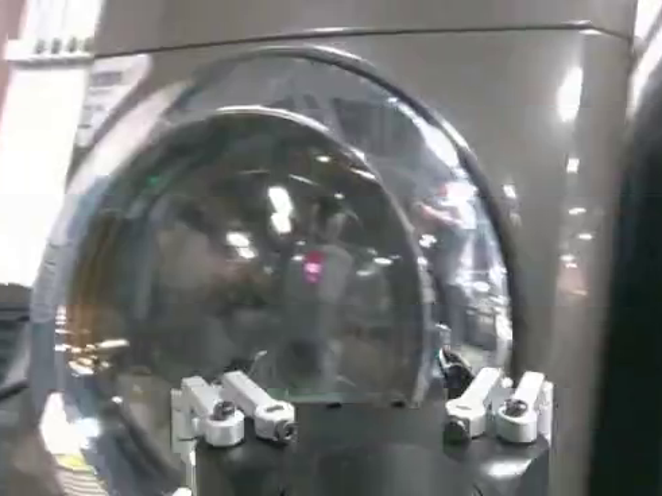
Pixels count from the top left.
Comparing the surface at (401, 212) with the surface at (84, 49), the object at greater depth is the surface at (84, 49).
The distance from the camera to the surface at (591, 233) is 38.5 cm.
From where the picture was taken, the surface at (518, 205) is about 39.5 cm away.
From the viewpoint of this photo, the surface at (459, 239) is 38.7 cm away.
The estimated depth of the surface at (548, 256) from the camera is 38.4 cm.
Measured in 3D, the distance from the surface at (548, 256) to the surface at (518, 205) is 5.1 cm.
The surface at (614, 287) lies at roughly 39.5 cm from the camera.
As the crow flies, the surface at (459, 239) to the surface at (84, 49) is 188.2 cm.
